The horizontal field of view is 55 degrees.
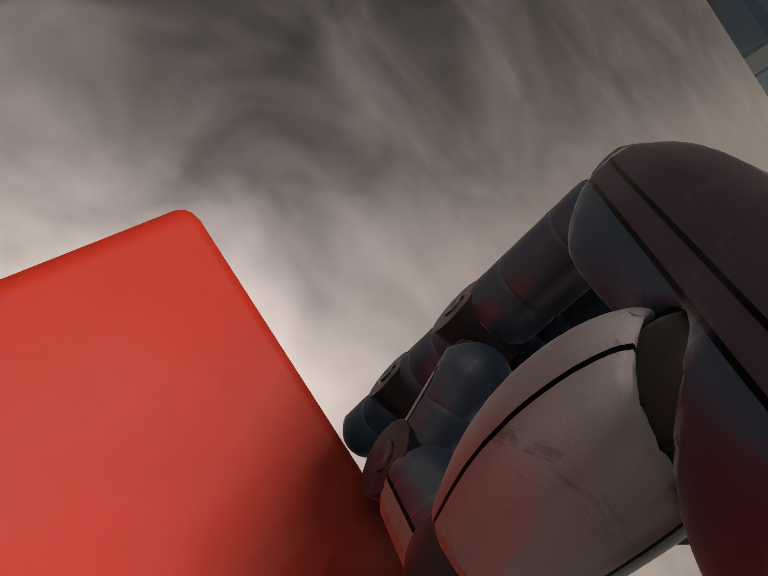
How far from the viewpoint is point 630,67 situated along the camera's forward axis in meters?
0.42

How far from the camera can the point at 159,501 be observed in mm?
107

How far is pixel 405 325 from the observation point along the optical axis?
0.24 m

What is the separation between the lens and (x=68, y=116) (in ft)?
0.63

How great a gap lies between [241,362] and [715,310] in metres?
0.08

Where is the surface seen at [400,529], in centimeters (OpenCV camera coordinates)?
(0.2, 3.5, 10.6)

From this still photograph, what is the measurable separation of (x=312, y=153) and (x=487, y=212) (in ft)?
0.26

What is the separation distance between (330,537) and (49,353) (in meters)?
0.05

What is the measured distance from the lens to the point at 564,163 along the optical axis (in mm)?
336

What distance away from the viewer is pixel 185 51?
226 millimetres

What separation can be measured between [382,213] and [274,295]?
5.8cm

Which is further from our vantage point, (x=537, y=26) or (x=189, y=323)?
(x=537, y=26)

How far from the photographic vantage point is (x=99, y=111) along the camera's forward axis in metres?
0.20

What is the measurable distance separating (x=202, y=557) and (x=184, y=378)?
0.089 ft

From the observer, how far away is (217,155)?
21.8cm

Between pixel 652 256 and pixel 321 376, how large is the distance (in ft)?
0.45

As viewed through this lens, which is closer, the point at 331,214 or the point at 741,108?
the point at 331,214

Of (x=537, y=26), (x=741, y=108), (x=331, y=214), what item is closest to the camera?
(x=331, y=214)

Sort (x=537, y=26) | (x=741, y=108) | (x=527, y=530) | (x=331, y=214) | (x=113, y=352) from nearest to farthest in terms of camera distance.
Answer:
(x=527, y=530), (x=113, y=352), (x=331, y=214), (x=537, y=26), (x=741, y=108)

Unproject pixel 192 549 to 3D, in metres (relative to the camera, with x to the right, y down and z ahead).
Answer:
(-0.028, 0.038, 0.107)

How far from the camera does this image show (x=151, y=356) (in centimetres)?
11.4

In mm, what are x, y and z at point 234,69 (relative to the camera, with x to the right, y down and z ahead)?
(-48, -70, 235)
